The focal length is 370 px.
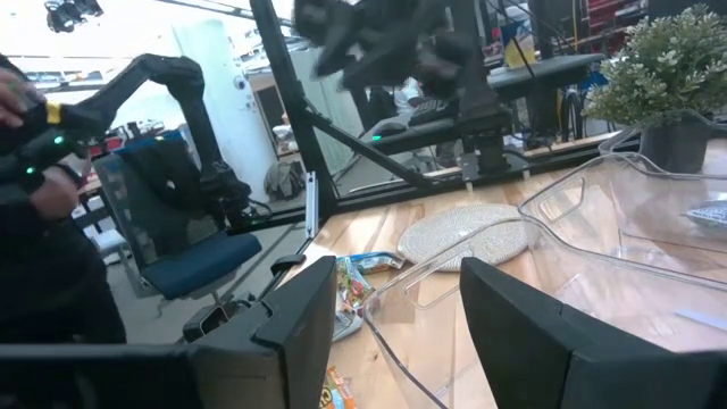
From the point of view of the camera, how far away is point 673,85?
47.1cm

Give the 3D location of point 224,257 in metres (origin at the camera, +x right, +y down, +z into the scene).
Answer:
(-0.668, 0.241, 1.759)

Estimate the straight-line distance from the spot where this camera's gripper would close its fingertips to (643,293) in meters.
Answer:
0.30

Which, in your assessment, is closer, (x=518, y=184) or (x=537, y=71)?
(x=518, y=184)

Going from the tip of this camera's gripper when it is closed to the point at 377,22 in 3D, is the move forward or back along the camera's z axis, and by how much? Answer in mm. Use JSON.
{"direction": "forward", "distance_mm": 247}

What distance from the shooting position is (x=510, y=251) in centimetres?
46.0

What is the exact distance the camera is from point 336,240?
68.7 cm

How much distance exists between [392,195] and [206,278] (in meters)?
1.27

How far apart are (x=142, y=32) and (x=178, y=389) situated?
4950 millimetres

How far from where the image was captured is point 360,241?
0.65 meters

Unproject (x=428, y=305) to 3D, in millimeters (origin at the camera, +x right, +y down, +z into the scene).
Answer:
(74, 112, 423)

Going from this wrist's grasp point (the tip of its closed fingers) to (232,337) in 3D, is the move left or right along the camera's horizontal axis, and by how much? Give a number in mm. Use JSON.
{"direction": "left", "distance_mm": 32}

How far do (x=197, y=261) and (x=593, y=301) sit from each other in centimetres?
177.1

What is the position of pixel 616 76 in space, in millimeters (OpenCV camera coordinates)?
(354, -183, 515)

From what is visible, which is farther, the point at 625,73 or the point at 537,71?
the point at 537,71

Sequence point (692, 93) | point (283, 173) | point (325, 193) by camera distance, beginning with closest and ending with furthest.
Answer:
point (692, 93), point (325, 193), point (283, 173)

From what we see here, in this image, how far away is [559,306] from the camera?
0.242 feet

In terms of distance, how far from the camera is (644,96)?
0.49m

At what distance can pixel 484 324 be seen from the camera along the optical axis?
0.09 m

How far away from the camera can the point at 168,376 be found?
3.6 cm

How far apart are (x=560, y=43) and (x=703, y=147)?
1072 millimetres

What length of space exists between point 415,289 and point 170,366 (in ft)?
1.44

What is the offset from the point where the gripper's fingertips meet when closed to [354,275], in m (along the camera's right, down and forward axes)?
(-0.023, 0.074, 0.389)

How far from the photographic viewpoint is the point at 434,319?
15.60 inches

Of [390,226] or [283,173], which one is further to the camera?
[283,173]

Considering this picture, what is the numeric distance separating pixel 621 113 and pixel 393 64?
37.5 cm

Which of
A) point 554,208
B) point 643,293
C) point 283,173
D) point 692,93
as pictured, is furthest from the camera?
point 283,173
